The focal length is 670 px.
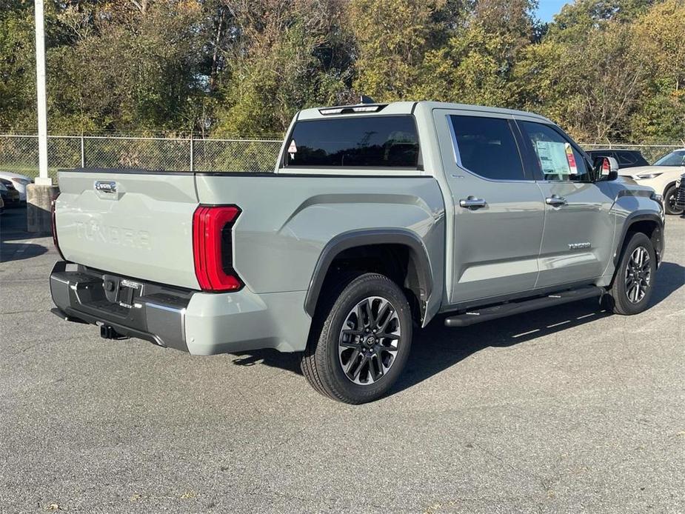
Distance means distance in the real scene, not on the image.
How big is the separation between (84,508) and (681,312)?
6.13 m

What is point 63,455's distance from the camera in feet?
11.6

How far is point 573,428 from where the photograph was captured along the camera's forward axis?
4.00m

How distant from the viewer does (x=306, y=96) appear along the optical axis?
2642 centimetres

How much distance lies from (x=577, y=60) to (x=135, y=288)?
30999 millimetres

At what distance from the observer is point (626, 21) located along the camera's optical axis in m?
49.2

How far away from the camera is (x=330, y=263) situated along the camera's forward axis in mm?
4035

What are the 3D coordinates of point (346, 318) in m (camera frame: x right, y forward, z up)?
(0.02, 4.13, -0.38)

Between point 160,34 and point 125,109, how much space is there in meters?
3.17

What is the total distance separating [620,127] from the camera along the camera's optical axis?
108 ft

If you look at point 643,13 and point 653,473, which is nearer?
point 653,473

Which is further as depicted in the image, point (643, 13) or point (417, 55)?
point (643, 13)

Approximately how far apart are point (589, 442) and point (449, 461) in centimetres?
88

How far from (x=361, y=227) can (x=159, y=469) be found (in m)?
1.78

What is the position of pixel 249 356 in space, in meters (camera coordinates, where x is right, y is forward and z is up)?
(-0.72, 5.15, -0.77)

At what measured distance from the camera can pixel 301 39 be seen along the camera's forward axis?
26.6m

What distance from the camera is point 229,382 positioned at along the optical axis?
464 cm

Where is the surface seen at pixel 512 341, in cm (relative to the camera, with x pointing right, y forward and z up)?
(149, 582, -74)

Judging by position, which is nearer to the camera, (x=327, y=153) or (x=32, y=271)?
(x=327, y=153)

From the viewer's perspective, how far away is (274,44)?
27047 millimetres

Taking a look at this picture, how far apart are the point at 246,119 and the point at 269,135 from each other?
1068 millimetres

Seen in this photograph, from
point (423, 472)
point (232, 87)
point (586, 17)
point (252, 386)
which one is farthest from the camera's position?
point (586, 17)

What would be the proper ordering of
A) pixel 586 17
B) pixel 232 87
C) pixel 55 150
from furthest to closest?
1. pixel 586 17
2. pixel 232 87
3. pixel 55 150
